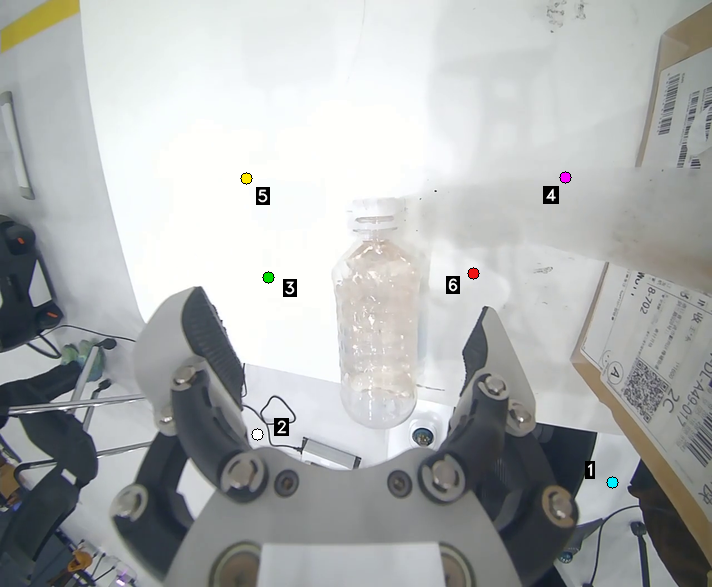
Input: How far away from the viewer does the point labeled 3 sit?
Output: 26.5cm.
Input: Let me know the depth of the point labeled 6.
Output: 21.3cm.
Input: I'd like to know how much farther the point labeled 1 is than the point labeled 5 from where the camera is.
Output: 32.9cm.
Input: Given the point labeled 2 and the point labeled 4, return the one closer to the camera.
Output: The point labeled 4.
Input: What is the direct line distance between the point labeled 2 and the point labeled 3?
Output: 135.3cm.
